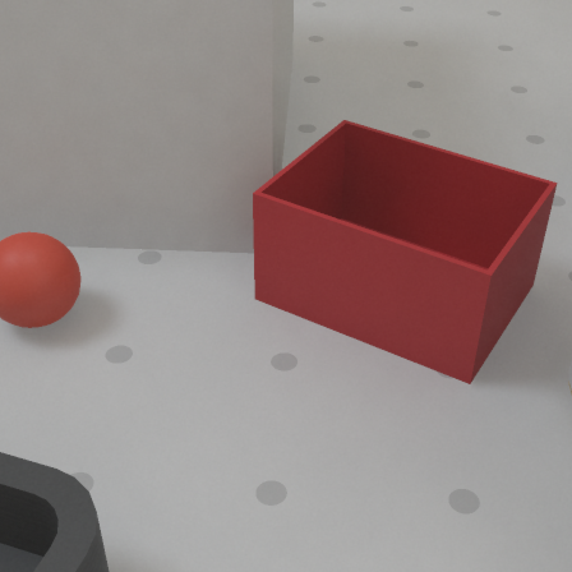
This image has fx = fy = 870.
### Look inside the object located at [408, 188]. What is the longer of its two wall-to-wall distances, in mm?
69 mm

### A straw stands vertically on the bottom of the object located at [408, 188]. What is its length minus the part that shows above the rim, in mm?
37 mm

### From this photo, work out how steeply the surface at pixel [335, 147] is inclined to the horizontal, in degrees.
90 deg

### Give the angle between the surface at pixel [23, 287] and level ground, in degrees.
62 deg

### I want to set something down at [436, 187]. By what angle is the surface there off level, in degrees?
90 deg

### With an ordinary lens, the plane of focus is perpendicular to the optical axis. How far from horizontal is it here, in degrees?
52 deg

